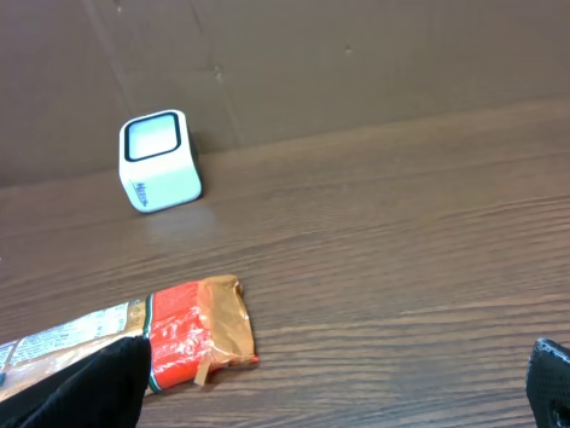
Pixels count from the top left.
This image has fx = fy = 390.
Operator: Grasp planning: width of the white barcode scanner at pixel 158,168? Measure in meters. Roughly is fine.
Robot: 0.09 meters
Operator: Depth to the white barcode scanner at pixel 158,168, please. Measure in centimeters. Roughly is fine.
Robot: 48 centimeters
